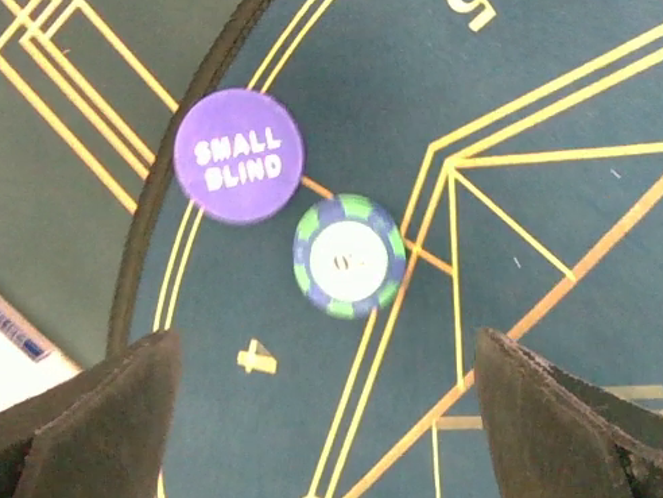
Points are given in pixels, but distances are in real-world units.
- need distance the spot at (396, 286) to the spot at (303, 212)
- ~4.4 cm
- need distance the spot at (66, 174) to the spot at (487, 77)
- ~16.3 cm
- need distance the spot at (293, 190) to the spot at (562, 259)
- ~10.0 cm
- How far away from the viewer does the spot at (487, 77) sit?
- Approximately 20.2 cm.
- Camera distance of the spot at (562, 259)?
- I'd say 20.9 cm.
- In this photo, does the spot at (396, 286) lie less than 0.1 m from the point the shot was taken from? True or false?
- False.
